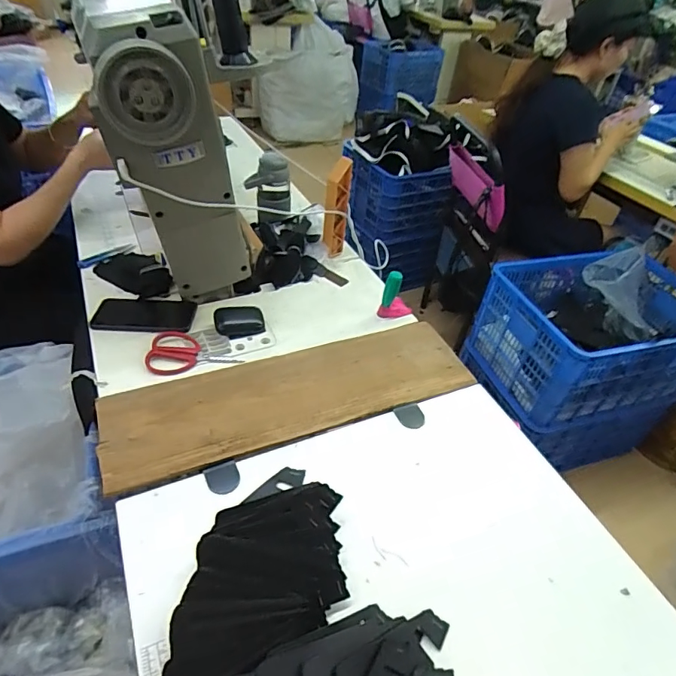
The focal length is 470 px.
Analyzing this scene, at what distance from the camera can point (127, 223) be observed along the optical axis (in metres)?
1.087

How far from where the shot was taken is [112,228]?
3.584 feet

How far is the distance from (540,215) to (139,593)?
1.897 metres

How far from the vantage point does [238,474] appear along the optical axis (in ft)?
2.007

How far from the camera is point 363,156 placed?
231.4 centimetres

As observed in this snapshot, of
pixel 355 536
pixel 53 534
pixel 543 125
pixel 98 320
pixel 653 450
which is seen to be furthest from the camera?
pixel 653 450

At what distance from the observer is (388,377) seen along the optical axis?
30.25 inches

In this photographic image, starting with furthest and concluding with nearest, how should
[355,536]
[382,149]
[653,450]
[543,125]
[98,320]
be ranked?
[382,149], [653,450], [543,125], [98,320], [355,536]

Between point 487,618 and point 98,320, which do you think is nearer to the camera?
point 487,618

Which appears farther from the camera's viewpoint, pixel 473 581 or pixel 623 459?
pixel 623 459

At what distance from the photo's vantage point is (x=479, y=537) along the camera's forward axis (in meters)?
0.575

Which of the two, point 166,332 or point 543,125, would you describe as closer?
point 166,332

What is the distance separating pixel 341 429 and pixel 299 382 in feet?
0.364

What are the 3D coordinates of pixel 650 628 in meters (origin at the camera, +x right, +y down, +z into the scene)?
(0.353, 0.327, 0.528)

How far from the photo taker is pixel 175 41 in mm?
631

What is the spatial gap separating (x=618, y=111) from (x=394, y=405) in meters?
1.698

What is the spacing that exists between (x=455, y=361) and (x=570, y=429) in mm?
948

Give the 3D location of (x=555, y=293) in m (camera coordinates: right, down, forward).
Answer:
(0.823, -0.166, 1.769)

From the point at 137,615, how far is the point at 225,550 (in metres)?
0.110

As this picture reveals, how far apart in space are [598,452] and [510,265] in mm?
820

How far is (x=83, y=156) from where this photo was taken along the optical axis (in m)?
1.008

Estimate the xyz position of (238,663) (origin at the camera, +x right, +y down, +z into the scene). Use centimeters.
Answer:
(-9.3, 30.4, 43.7)

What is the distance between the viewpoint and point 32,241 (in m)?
1.003
